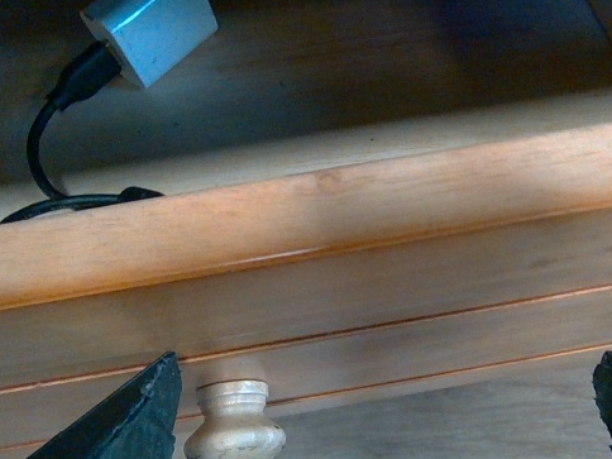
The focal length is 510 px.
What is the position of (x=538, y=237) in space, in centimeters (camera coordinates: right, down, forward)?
(3.6, 0.1, 7.5)

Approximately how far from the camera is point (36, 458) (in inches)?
2.80

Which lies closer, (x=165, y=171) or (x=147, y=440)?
(x=147, y=440)

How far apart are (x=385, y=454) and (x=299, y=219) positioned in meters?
0.389

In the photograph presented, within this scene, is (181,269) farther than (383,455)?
No

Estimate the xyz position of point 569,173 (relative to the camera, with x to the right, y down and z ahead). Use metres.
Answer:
(0.038, -0.008, 0.070)

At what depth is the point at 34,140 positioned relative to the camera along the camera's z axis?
23.4cm

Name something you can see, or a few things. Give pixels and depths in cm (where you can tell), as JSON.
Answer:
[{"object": "black cable", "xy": [34, 148]}, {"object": "charger", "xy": [152, 24]}, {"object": "pale round knob", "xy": [234, 424], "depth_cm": 11.5}]

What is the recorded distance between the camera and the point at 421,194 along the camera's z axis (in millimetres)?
71

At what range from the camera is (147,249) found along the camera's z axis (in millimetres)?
75

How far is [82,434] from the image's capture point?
75 millimetres

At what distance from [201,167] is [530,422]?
0.347m

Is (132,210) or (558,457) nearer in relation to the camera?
(132,210)

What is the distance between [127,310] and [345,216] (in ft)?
0.129

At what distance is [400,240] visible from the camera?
69 millimetres

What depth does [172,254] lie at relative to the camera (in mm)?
74

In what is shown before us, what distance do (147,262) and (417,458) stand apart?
39.2 cm

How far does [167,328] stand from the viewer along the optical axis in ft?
0.297
